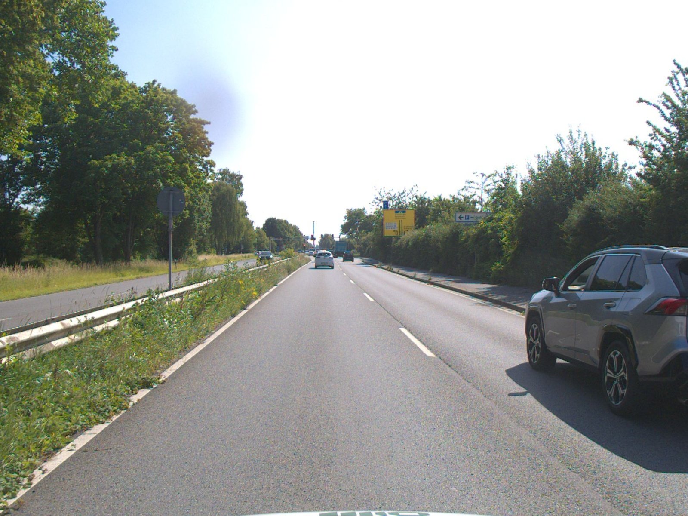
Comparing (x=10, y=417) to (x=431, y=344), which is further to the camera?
(x=431, y=344)

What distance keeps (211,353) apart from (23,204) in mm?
50870

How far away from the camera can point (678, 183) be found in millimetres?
16229

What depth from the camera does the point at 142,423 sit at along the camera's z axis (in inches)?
247

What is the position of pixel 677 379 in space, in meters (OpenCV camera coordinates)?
(2.76, 0.95, 5.79)

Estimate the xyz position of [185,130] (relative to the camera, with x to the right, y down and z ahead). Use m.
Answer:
(-13.48, -10.33, 58.99)

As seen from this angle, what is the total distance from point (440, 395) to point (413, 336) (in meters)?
5.38

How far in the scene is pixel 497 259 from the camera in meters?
33.3

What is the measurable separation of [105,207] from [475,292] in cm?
3885

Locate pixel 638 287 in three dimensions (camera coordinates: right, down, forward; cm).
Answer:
(299, 28, 708)

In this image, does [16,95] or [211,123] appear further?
[211,123]

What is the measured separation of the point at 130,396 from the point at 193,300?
249 inches

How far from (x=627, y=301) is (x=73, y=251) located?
72.9m

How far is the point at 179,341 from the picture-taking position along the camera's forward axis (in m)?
10.3

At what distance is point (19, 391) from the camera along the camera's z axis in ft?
18.7

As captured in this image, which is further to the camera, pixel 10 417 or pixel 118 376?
pixel 118 376

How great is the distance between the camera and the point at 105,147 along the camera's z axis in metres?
54.2

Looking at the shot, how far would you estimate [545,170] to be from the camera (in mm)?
26221

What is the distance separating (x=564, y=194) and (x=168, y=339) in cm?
1952

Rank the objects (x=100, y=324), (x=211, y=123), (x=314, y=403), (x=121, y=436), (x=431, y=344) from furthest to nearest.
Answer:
(x=211, y=123)
(x=431, y=344)
(x=100, y=324)
(x=314, y=403)
(x=121, y=436)

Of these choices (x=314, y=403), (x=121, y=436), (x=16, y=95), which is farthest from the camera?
(x=16, y=95)

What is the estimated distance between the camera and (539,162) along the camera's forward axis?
2605 centimetres

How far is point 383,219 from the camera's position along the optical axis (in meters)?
79.0
